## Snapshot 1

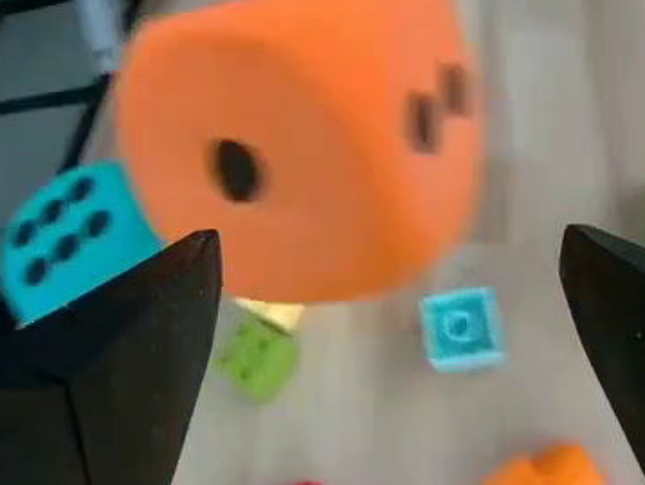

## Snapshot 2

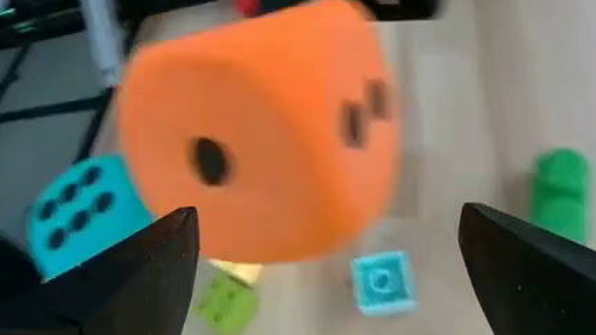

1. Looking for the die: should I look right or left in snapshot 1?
left
